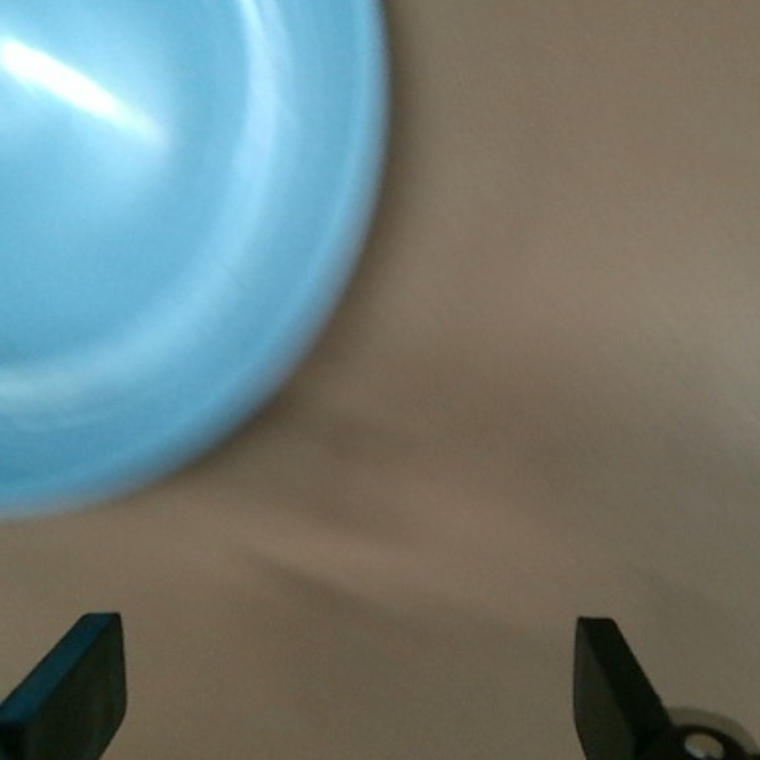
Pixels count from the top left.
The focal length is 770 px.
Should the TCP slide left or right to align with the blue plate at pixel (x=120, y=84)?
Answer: left
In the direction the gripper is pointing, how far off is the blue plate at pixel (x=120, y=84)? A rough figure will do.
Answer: 3 centimetres
